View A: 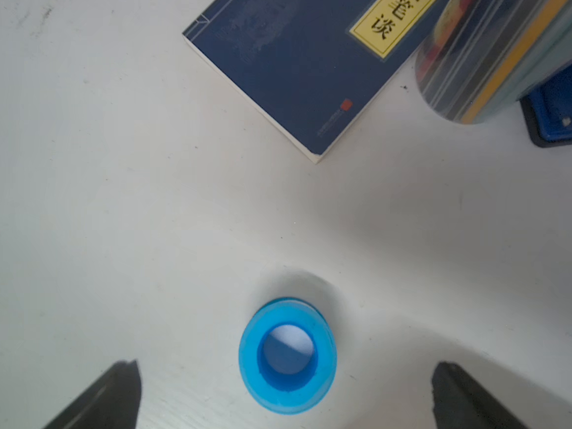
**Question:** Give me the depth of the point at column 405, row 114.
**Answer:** 8.9 inches.

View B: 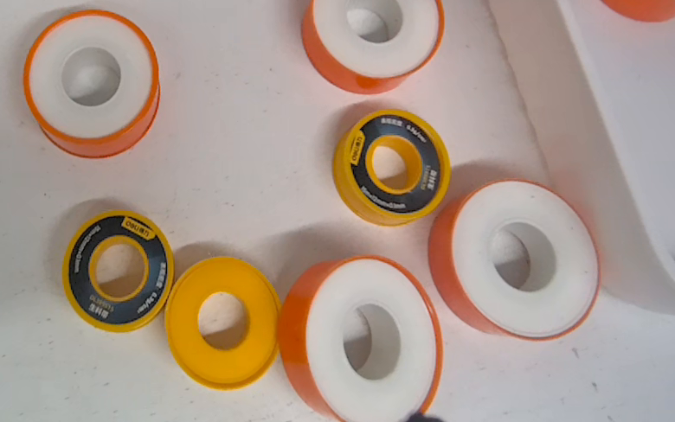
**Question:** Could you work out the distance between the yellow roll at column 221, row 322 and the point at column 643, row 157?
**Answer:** 9.6 inches.

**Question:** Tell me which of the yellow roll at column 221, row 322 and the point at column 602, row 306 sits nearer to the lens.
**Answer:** The yellow roll at column 221, row 322.

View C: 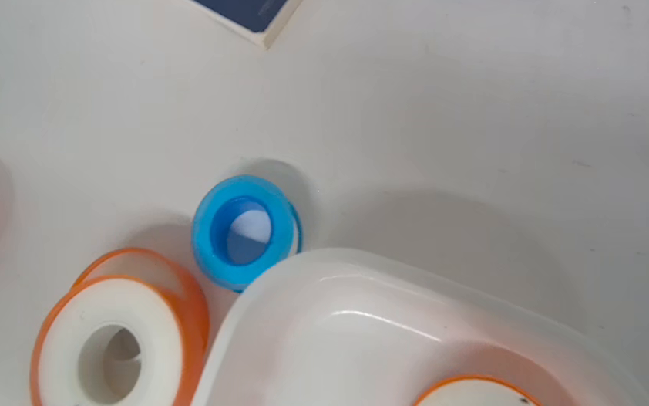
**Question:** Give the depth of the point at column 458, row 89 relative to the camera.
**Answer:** 11.3 inches.

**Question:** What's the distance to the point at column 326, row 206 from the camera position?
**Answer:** 11.1 inches.

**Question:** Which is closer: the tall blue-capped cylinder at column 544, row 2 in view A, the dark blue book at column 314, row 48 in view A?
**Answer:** The tall blue-capped cylinder.

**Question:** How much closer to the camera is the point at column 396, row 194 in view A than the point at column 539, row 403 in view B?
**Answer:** 4.7 inches.

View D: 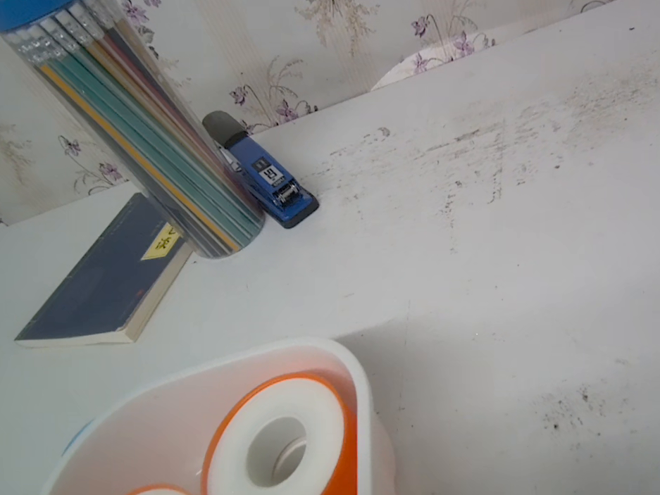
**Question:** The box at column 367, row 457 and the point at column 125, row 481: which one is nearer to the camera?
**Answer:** The box at column 367, row 457.

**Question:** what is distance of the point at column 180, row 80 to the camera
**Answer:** 24.9 inches.

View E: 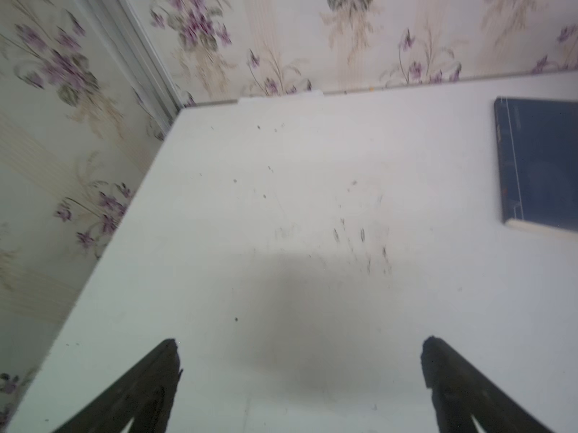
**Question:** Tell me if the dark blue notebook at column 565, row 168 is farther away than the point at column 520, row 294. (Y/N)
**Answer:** Y.

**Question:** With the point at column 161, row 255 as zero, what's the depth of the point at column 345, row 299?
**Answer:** -2.5 inches.

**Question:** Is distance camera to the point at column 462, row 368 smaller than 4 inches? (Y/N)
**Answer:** Y.

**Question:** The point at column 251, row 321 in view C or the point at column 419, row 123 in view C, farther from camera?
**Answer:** The point at column 419, row 123 in view C.

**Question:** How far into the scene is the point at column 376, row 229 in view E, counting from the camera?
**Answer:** 9.0 inches.

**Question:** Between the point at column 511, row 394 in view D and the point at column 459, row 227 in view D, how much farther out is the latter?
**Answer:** 4.2 inches.

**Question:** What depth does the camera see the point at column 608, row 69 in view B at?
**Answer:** 14.8 inches.

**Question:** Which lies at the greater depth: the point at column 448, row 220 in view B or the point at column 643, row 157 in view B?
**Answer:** The point at column 643, row 157 in view B.

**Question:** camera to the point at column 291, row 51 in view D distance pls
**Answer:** 23.7 inches.

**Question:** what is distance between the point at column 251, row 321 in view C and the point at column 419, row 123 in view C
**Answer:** 5.5 inches.

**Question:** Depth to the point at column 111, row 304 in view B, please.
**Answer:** 10.5 inches.

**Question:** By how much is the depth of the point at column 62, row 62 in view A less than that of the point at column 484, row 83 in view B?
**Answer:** 4.9 inches.

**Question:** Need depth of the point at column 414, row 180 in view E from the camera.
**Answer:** 9.9 inches.

